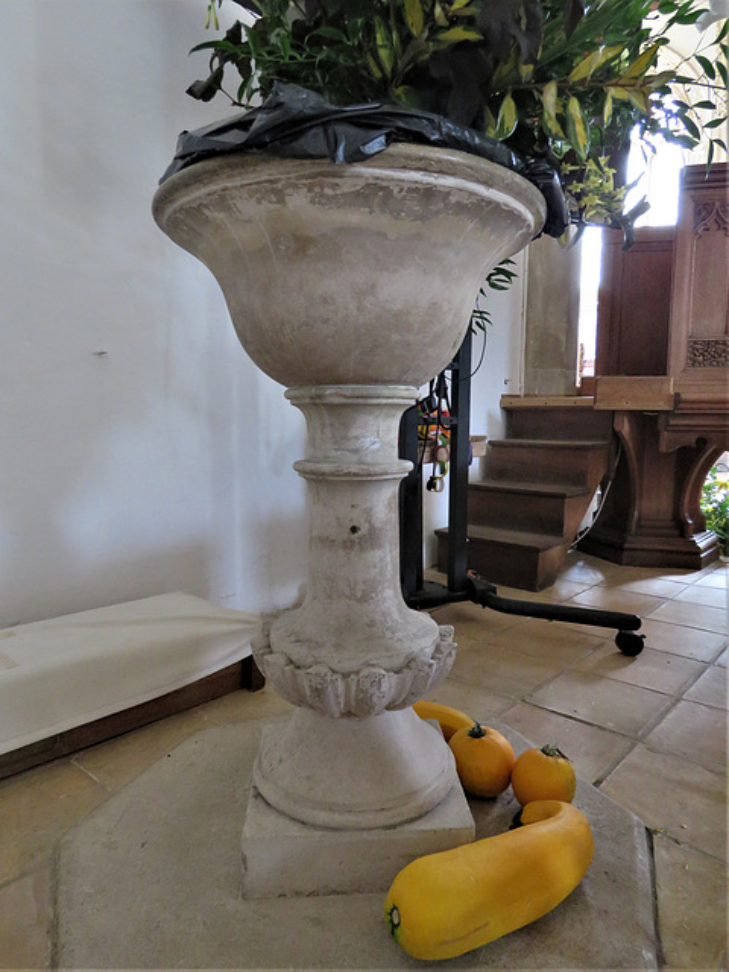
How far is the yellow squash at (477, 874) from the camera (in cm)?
76.2
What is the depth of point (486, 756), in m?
1.040
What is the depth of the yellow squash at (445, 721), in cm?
119.0
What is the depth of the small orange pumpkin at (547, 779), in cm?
98.0
